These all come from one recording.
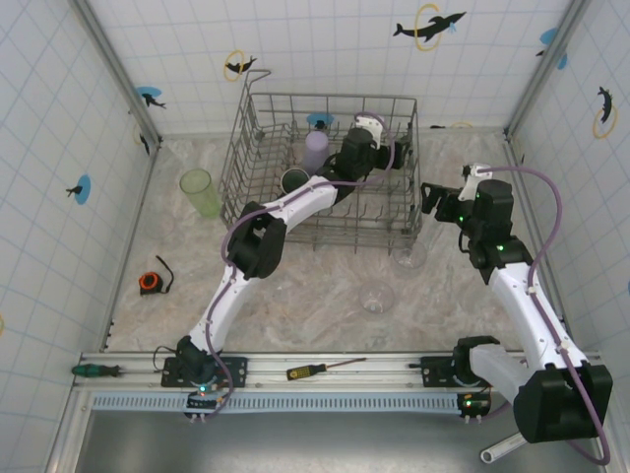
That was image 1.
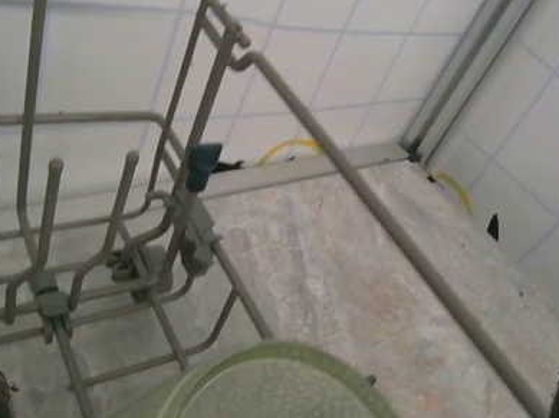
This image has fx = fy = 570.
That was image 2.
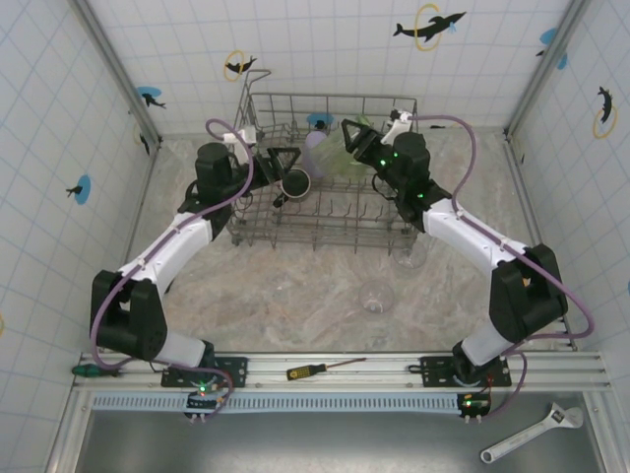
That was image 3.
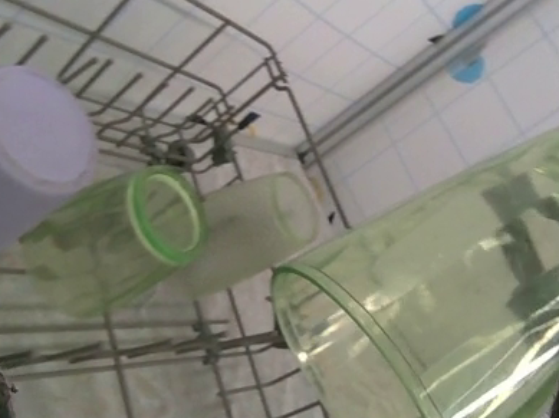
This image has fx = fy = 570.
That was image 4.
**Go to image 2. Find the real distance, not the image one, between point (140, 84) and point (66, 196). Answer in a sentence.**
Measured point to point, point (140, 84) and point (66, 196) are 8.7 cm apart.

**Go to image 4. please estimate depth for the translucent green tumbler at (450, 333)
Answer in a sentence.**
From where the picture was taken, the translucent green tumbler at (450, 333) is about 14.6 cm away.

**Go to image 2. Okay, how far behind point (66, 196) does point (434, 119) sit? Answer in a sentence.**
The range offset of point (434, 119) beyond point (66, 196) is 19.6 cm.

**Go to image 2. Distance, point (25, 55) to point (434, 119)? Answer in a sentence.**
A string stretched from point (25, 55) to point (434, 119) would measure 39.1 cm.

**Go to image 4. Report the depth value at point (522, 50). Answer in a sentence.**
From the look of it, point (522, 50) is 75.5 cm from the camera.

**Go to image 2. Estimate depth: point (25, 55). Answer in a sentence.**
Measured from the camera, point (25, 55) is 28.5 cm away.

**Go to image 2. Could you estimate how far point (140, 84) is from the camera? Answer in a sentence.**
The estimated depth of point (140, 84) from the camera is 34.3 cm.

